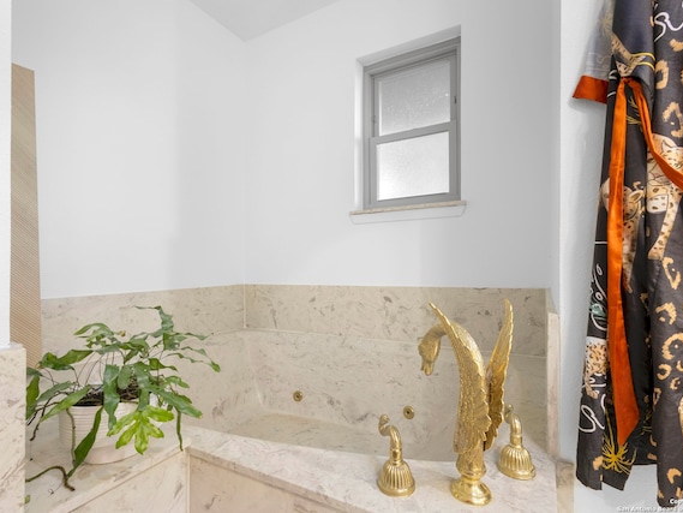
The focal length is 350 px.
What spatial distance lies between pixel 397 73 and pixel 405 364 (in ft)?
5.00

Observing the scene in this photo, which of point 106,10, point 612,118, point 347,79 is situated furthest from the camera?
point 347,79

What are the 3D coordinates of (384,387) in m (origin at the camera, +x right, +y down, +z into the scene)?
(0.20, 0.61, 1.61)

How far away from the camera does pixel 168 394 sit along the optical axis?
0.72m

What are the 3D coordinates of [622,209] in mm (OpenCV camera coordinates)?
(577, -96, 721)

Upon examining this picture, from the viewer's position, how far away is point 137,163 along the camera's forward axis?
5.26 ft

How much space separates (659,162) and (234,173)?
1.93 m

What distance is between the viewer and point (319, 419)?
1731mm

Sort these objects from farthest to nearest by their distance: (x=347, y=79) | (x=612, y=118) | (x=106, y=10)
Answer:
(x=347, y=79) → (x=106, y=10) → (x=612, y=118)

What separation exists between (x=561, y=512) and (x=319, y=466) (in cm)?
52

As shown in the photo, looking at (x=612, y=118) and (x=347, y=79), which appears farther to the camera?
(x=347, y=79)

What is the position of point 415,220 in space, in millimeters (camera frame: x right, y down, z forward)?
(363, -177, 1703)

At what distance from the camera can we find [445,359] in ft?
4.84

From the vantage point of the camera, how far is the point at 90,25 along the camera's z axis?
144 cm

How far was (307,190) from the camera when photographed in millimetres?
1976

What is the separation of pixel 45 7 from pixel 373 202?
158 cm

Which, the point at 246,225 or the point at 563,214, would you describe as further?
the point at 246,225

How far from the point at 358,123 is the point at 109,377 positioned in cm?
163

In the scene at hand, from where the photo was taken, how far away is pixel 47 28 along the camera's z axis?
1309 mm

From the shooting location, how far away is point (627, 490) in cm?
78

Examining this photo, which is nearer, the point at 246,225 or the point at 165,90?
the point at 165,90

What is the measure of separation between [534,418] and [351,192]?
1275 millimetres

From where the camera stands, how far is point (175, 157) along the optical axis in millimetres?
1765
